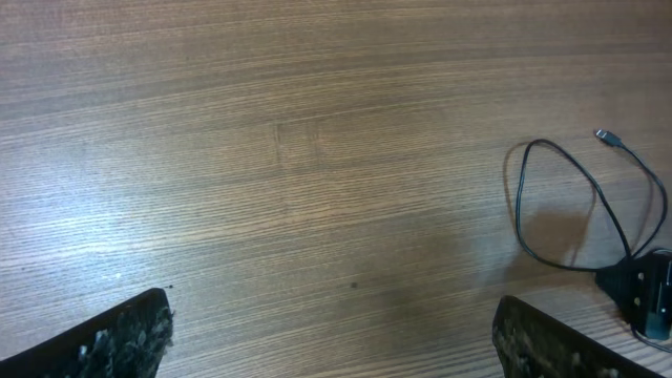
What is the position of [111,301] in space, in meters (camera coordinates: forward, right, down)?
(0.271, -0.180, 0.090)

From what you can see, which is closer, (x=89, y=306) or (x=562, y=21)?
(x=89, y=306)

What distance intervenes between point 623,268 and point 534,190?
10.0 centimetres

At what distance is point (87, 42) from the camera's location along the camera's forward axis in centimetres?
30.7

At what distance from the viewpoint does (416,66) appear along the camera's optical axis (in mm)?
355

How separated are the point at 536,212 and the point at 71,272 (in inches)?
16.69

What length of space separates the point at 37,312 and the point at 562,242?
0.47m

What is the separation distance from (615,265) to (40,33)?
0.60 metres

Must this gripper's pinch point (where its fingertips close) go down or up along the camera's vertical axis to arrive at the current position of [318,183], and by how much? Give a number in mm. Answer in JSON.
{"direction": "up", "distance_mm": 40}

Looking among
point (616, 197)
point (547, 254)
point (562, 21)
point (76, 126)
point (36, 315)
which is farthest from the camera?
point (562, 21)

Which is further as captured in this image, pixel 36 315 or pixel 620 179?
pixel 620 179

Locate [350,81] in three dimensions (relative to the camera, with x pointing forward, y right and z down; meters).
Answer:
(0.340, 0.014, -0.108)

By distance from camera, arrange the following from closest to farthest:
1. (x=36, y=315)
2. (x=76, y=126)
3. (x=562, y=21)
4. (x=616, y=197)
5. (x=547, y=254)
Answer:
1. (x=36, y=315)
2. (x=76, y=126)
3. (x=547, y=254)
4. (x=616, y=197)
5. (x=562, y=21)

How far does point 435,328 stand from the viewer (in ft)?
1.00

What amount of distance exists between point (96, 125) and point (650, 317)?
48.7cm

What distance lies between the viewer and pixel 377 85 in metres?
0.34

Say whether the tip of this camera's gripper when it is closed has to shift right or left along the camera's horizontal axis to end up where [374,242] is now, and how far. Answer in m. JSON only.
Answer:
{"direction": "right", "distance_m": 0.036}

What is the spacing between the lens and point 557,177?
0.35 meters

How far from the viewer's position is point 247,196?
303mm

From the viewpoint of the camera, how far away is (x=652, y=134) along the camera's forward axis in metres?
0.39

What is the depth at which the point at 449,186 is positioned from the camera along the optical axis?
0.34 m

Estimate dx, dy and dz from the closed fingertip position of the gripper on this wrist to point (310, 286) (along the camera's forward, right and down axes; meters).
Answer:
(0.201, -0.022, 0.050)

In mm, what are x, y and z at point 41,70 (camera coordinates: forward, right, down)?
(297, -260, -105)

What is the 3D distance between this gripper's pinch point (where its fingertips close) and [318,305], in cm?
21.1

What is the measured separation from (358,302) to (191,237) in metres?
0.15

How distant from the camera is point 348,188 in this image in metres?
0.32

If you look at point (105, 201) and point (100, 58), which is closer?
point (105, 201)
